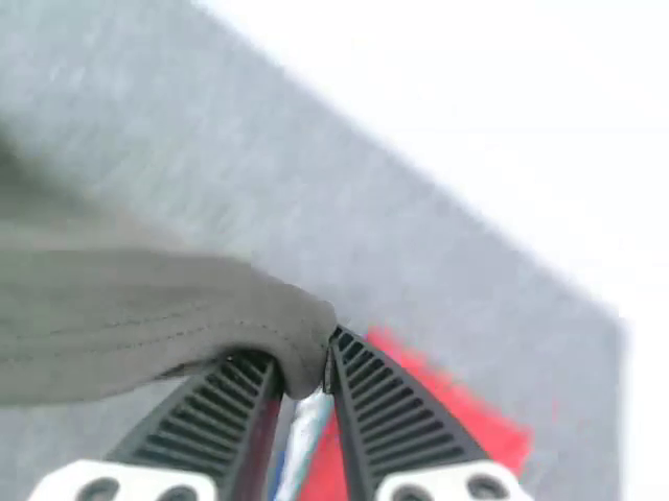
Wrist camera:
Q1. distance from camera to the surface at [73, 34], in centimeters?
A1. 39.0

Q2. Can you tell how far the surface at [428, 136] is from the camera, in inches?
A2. 20.4

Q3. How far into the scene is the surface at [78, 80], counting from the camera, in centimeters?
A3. 37.6

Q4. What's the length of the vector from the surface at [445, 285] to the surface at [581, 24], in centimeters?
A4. 26.1

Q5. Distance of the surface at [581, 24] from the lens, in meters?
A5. 0.393

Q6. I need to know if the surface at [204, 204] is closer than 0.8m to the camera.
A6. yes

